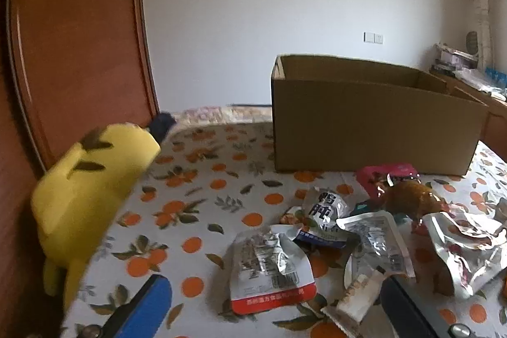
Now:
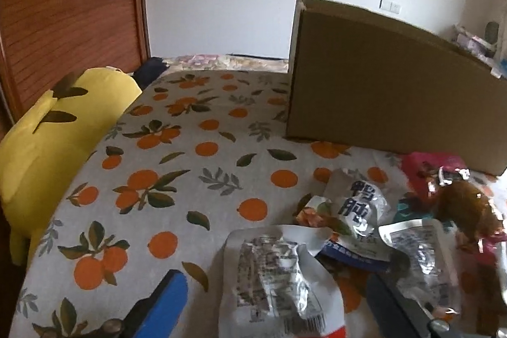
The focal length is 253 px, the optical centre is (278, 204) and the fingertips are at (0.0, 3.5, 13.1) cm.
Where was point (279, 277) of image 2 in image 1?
[267, 251]
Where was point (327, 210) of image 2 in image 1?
[302, 214]
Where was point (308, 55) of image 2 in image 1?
[282, 113]
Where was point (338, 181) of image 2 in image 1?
[312, 196]
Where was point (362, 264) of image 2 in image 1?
[326, 244]
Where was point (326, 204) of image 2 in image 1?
[301, 210]
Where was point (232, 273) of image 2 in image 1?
[238, 255]
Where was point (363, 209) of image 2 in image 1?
[326, 210]
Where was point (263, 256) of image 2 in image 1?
[257, 241]
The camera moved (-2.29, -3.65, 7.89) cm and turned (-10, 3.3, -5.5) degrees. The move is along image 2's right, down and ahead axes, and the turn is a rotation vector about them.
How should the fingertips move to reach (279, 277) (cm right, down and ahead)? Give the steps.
In image 1: (267, 251)
Lens distortion: small
Corrected for the turn = (267, 251) rotated by (10, -3.3, 5.5) degrees = (250, 205)
Disparity in y = 205 − 277 = -72 px
Pixels from centre = 205 − 204 = 1 px
Depth = (focal length × move down − pixels from centre × move ahead) / disparity = (253 × (-3.65) − 1 × 7.89) / (-72) = (-923.45 − 7.89) / (-72) = -931.34 / (-72) = 12.9 cm
Right of the camera = (x − centre x) × depth / focal length = (279 − 278) × 12.9 / 253 = 0.1 cm
Down from the camera = (y − centre y) × depth / focal length = (277 − 204) × 12.9 / 253 = 3.7 cm
Offset = (right, down, depth) − fingertips = (0.1, 3.7, 12.9) − (0.0, 3.5, 13.1) = (0.1, 0.2, -0.2) cm
Between the fingers? yes
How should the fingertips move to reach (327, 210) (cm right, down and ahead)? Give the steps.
In image 1: (302, 214)
Lens distortion: small
Corrected for the turn = (302, 214) rotated by (10, -3.3, 5.5) degrees = (289, 171)
Disparity in y = 171 − 210 = -39 px
Pixels from centre = 171 − 204 = -33 px
Depth = (focal length × move down − pixels from centre × move ahead) / disparity = (253 × (-3.65) − (-33) × 7.89) / (-39) = (-923.45 − (-260.37)) / (-39) = -663.08 / (-39) = 17.0 cm
Right of the camera = (x − centre x) × depth / focal length = (327 − 278) × 17.0 / 253 = 3.3 cm
Down from the camera = (y − centre y) × depth / focal length = (210 − 204) × 17.0 / 253 = 0.4 cm
Offset = (right, down, depth) − fingertips = (3.3, 0.4, 17.0) − (0.0, 3.5, 13.1) = (3.3, -3.1, 3.9) cm
Between the fingers? no
